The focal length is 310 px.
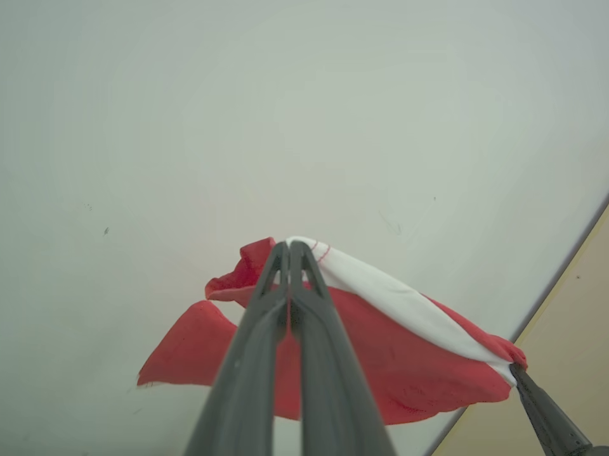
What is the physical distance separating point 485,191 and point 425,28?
320mm

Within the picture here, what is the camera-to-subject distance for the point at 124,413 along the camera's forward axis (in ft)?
1.391

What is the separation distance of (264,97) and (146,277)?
0.264 m

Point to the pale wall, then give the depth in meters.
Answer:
(100, 126), 0.307 meters

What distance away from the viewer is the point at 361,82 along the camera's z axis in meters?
0.394

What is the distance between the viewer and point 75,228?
1.030ft

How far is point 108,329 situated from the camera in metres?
0.369

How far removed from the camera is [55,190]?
0.961ft

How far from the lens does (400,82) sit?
438mm

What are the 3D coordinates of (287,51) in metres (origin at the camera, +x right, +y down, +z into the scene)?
(-0.019, -0.197, 0.337)

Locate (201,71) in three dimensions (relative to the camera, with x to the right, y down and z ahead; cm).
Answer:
(-11.1, -16.8, 31.8)

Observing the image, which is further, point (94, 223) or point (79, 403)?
point (79, 403)

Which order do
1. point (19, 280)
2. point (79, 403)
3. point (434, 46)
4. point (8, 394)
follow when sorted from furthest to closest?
point (434, 46)
point (79, 403)
point (8, 394)
point (19, 280)

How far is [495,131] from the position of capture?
557 mm

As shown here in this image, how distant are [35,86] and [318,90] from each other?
295mm

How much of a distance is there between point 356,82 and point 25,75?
1.159ft

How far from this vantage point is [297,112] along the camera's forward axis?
14.58 inches

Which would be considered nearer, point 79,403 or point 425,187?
point 79,403
